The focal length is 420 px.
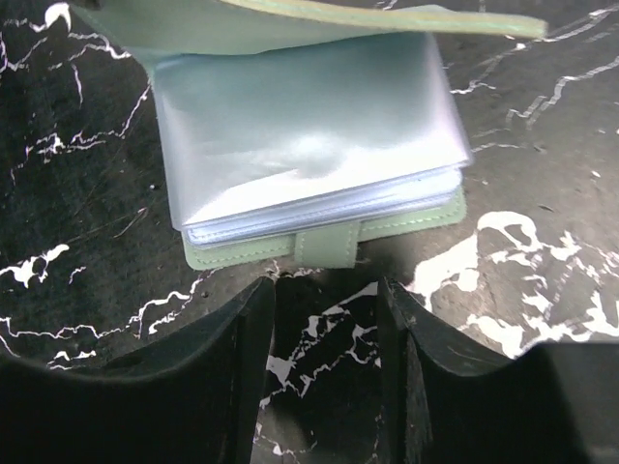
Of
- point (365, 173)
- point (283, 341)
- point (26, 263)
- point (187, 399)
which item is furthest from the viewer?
point (26, 263)

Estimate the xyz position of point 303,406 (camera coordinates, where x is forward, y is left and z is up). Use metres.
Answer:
(0.156, 0.002, -0.065)

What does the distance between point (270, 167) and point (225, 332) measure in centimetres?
5.5

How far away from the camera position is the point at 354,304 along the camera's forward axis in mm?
155

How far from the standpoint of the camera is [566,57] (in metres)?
0.15

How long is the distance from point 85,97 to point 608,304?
0.22m

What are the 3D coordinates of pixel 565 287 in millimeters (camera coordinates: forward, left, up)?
(141, -91, -20)

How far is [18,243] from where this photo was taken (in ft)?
0.60

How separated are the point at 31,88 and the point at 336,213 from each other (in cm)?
14.4

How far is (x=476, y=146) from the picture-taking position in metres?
0.15

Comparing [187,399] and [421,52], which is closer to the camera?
[187,399]

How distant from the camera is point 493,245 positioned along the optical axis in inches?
5.78

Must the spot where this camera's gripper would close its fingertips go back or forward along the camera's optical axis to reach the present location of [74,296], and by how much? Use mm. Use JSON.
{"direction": "forward", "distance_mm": 27}

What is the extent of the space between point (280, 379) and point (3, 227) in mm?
132

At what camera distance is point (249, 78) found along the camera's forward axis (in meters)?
0.13

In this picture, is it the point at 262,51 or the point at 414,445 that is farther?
the point at 262,51

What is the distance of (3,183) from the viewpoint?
18.5 centimetres

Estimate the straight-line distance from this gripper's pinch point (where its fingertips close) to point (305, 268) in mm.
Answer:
11

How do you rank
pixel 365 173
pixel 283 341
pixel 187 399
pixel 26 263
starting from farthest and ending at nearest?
1. pixel 26 263
2. pixel 283 341
3. pixel 365 173
4. pixel 187 399

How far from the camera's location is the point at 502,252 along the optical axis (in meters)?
0.15

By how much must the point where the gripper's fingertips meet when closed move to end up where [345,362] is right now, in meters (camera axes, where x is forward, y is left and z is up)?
(0.005, -0.009, -0.029)

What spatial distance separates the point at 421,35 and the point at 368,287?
0.285ft

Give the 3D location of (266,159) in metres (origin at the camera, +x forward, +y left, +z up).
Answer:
(0.130, 0.013, 0.022)

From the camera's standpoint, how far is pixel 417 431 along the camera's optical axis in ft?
0.23

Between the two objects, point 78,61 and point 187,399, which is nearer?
point 187,399

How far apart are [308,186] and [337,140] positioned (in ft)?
0.05

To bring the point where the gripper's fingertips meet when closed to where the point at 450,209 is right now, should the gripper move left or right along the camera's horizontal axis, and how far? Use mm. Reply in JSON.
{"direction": "right", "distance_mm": 46}
